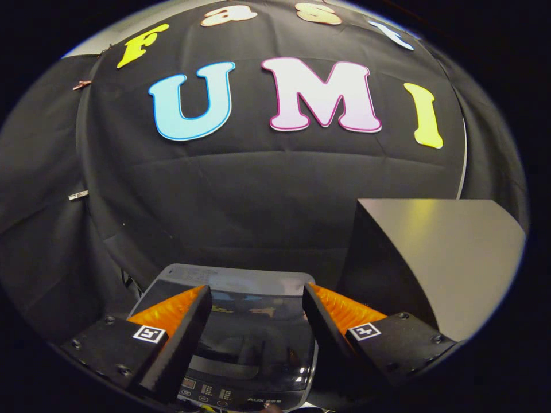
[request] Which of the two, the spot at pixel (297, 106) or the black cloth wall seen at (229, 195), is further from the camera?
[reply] black cloth wall seen at (229, 195)
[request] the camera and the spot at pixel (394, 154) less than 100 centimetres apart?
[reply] yes
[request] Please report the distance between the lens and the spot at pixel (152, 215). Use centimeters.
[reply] 66.1
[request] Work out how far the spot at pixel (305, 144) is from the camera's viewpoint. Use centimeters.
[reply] 53.9
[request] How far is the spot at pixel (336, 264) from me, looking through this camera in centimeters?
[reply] 69.2
